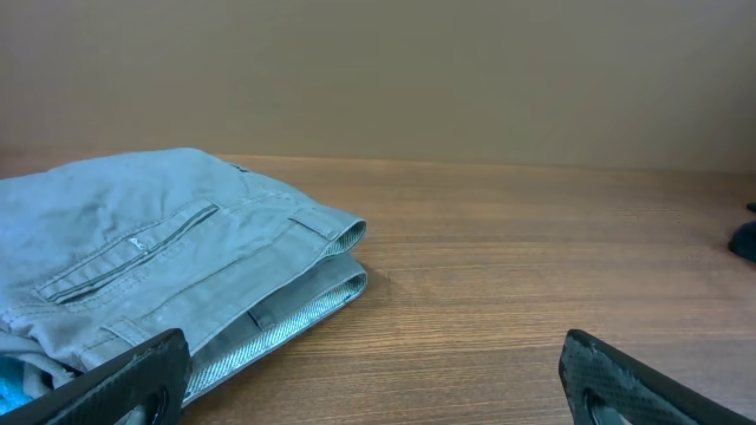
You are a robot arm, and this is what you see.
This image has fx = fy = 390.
Align with the shorts at (155, 260): left or right?
Answer:
left
Forward distance along the tool axis, fingertips to the shorts at (155, 260) (millimeters)?
Answer:
164
